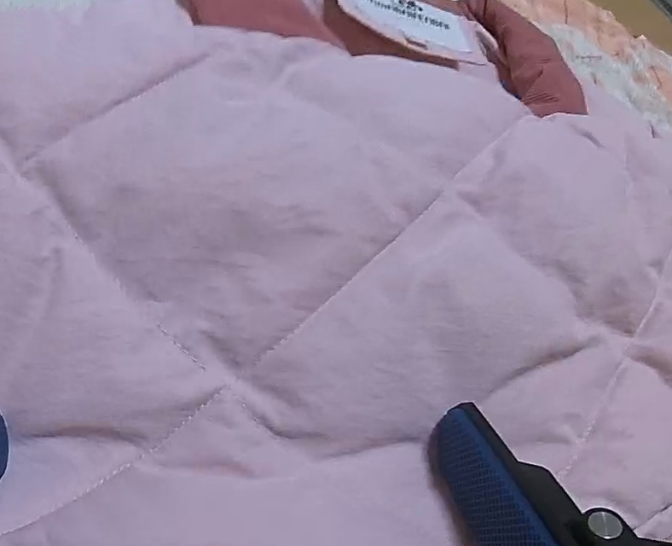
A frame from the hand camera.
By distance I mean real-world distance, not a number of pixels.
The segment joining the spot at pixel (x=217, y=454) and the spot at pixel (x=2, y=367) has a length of 0.048m.
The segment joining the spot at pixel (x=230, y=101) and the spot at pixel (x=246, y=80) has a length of 0.010m.
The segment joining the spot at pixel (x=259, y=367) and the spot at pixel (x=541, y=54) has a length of 0.280m.
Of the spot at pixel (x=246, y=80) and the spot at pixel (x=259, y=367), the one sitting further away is the spot at pixel (x=246, y=80).
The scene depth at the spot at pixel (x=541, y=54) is 0.289m.
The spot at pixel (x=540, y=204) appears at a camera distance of 0.140m.
